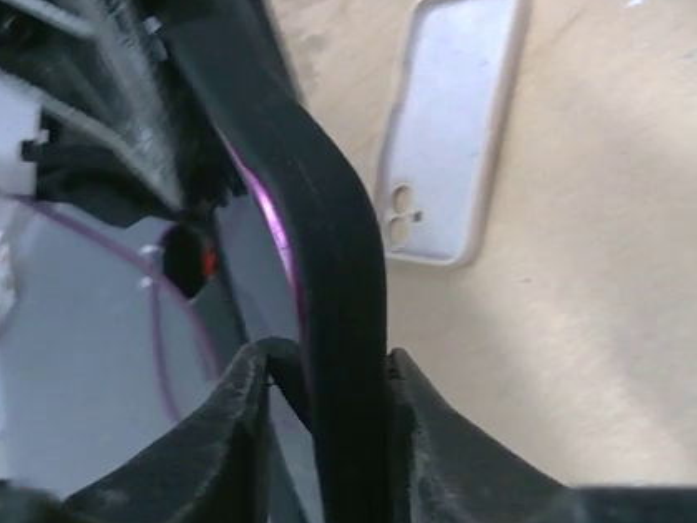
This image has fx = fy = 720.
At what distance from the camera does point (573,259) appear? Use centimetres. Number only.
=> 32.5
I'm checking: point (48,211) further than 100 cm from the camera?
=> No
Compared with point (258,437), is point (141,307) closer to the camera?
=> No
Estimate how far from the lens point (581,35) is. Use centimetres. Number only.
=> 34.3
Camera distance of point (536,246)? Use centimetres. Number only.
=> 34.1
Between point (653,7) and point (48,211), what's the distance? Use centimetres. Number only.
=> 68.1
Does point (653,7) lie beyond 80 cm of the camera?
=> No
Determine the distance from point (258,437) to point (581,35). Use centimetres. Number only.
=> 30.0
